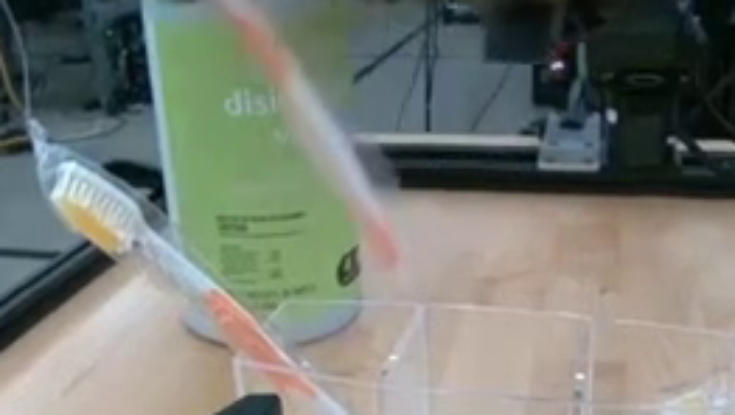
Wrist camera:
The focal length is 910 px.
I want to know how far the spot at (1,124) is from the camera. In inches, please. About 162.0 inches.
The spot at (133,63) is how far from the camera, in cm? About 414.7 centimeters.
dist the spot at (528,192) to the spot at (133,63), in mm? About 3645 millimeters.
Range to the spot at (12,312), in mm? About 564 millimeters.
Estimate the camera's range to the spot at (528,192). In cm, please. About 75.1 centimeters.
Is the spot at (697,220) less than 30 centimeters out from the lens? No.
